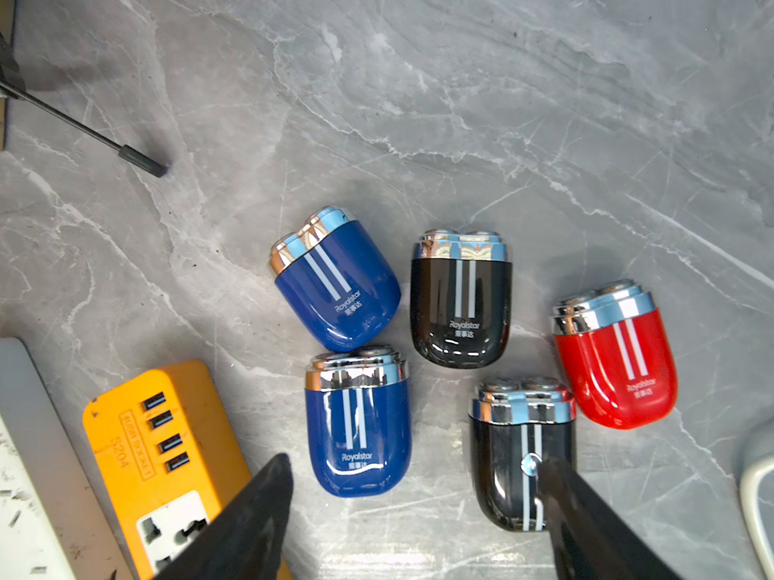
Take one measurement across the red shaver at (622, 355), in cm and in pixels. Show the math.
Physical size ≈ 5.3 cm
Opposite edges: (566, 373), (667, 341)
Size in pixels = √((667 - 566)² + (373 - 341)²) = 106 px
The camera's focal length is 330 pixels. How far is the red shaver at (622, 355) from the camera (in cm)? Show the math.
Distance from the camera = focal length × physical size / size in pixels = 330 × 5.3 / 106 = 16.5 cm
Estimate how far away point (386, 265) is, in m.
0.181
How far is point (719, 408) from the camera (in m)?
0.199
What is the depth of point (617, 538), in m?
0.064
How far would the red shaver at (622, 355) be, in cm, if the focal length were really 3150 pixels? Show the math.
Distance from the camera = focal length × physical size / size in pixels = 3150 × 5.3 / 106 = 157.5 cm
